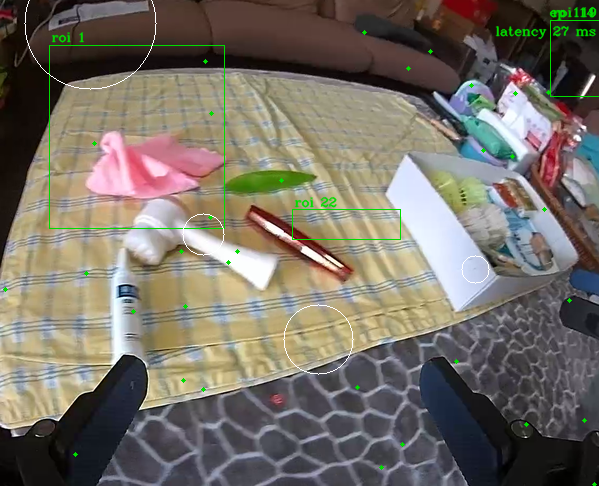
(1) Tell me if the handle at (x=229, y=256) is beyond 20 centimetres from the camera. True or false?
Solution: True
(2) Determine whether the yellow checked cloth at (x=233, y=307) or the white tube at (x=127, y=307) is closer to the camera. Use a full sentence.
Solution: Comparing the yellow checked cloth at (x=233, y=307) and the white tube at (x=127, y=307), the smaller distance from the camera belongs to the white tube.
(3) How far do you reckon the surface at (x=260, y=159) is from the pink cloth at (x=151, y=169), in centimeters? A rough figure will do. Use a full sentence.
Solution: A straight line from the surface at (x=260, y=159) to the pink cloth at (x=151, y=169) would be 14 centimetres long.
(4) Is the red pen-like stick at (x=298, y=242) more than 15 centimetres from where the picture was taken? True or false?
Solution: True
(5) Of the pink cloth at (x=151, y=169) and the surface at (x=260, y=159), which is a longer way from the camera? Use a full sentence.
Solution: Depth comparison of the pink cloth at (x=151, y=169) and the surface at (x=260, y=159): the farther is the surface at (x=260, y=159).
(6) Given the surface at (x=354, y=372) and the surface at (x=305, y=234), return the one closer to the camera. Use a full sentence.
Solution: Of the surface at (x=354, y=372) and the surface at (x=305, y=234), the one in front from the camera's view is the surface at (x=354, y=372).
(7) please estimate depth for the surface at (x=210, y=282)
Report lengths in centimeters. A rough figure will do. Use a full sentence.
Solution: From where the picture was taken, the surface at (x=210, y=282) is about 26 centimetres away.
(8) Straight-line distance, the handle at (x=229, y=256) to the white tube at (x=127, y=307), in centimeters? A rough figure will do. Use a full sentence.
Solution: The distance from the handle at (x=229, y=256) to the white tube at (x=127, y=307) is 9 centimetres.
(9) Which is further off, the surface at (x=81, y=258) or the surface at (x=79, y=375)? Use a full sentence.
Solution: Of the surface at (x=81, y=258) and the surface at (x=79, y=375), the one farther from the camera is the surface at (x=81, y=258).
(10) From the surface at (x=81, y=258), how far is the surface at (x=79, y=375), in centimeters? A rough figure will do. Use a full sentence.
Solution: The actual distance between the surface at (x=81, y=258) and the surface at (x=79, y=375) is close to 11 centimetres.
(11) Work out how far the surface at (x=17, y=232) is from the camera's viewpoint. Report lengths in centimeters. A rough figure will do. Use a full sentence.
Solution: The surface at (x=17, y=232) sits 23 centimetres from the camera.
